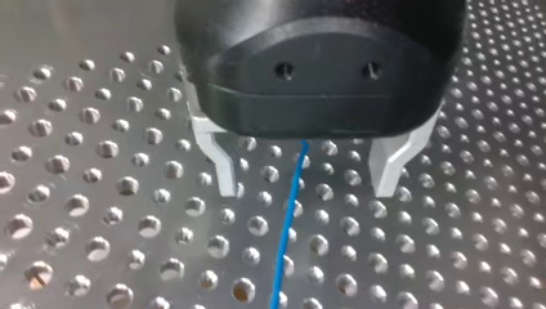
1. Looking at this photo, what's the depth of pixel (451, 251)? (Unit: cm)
Approximately 19.2 cm.
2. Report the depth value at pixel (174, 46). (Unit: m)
Roughly 0.215 m from the viewpoint.
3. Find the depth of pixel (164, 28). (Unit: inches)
Pixel (164, 28) sits about 8.7 in away.
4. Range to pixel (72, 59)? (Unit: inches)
7.5 in.
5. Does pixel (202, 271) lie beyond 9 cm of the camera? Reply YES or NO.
YES
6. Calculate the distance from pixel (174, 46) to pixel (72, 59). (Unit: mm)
The distance is about 51 mm.
